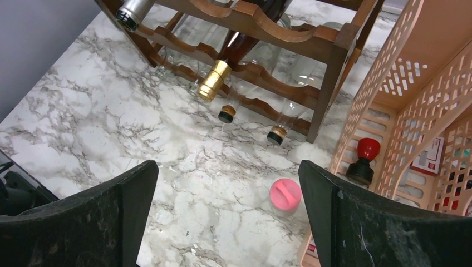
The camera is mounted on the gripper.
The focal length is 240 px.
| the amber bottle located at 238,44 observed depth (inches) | 14.7 |
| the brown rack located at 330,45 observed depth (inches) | 9.2 |
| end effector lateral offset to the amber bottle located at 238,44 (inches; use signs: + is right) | +0.3 |
